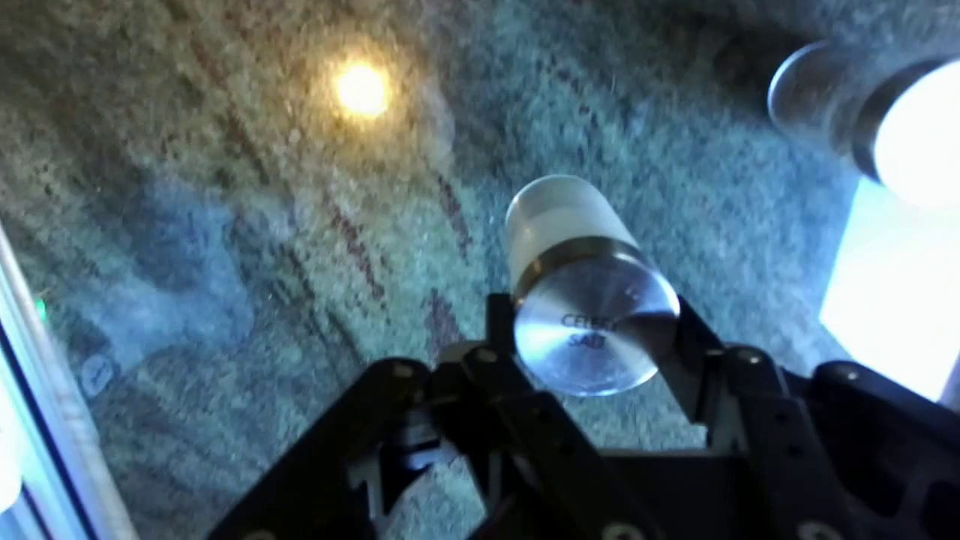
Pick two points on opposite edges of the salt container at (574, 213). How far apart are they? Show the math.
True size ≈ 4.1 cm
Opposite edges: (510, 290), (663, 277)
Size in pixels = √((663 - 510)² + (290 - 277)²) = 154 px
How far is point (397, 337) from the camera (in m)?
0.328
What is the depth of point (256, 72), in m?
0.266
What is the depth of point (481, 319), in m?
0.317
